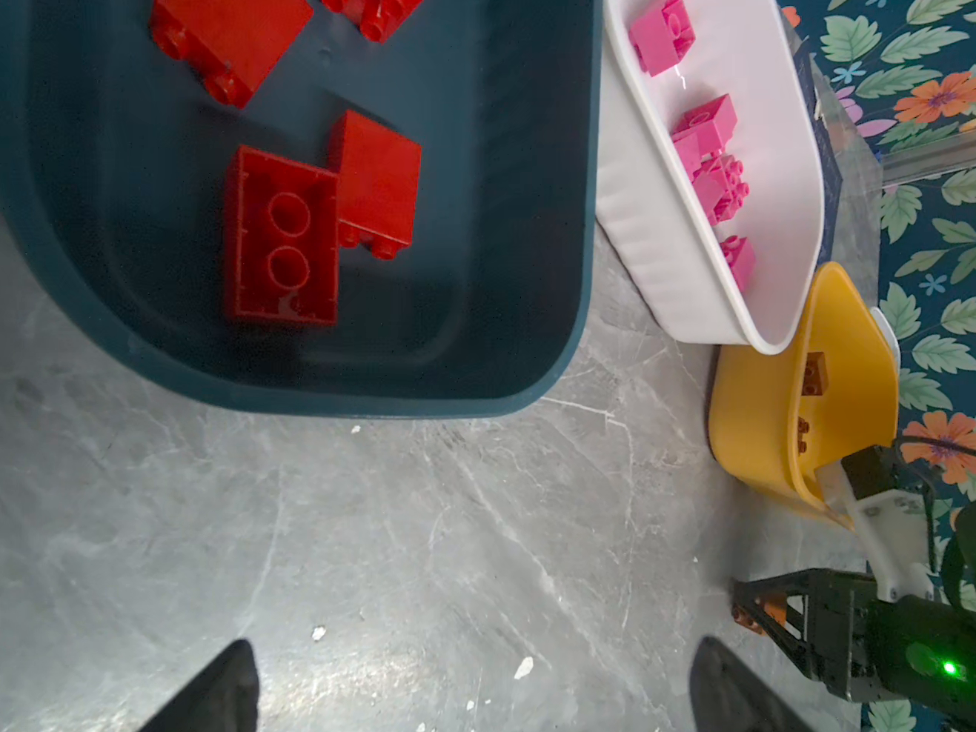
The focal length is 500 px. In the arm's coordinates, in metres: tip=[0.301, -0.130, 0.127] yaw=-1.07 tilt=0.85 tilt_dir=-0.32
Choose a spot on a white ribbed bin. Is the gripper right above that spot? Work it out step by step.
White ribbed bin: at (738, 59)
Going straight down, the gripper lands at: (291, 548)
Offset right in the picture: about 0.263 m
Offset up in the picture: about 0.263 m
Picture right, in the arm's axes = (cos(yaw), sin(yaw)) = (cos(-1.07), sin(-1.07)) = (0.480, -0.877)
Picture up, in the arm's axes = (-sin(yaw), cos(yaw)) = (0.877, 0.480)
Move = offset right * picture right + offset up * picture up = 0.263 * (0.480, -0.877) + 0.263 * (0.877, 0.480) = (0.357, -0.104) m
New position = tip + move = (0.301, -0.130) + (0.357, -0.104) = (0.658, -0.234) m
Distance to move = sqrt(0.357^2 + (-0.104)^2) = 0.372 m
Lined up (within 0.02 m)? 0.372 >= 0.02, so no
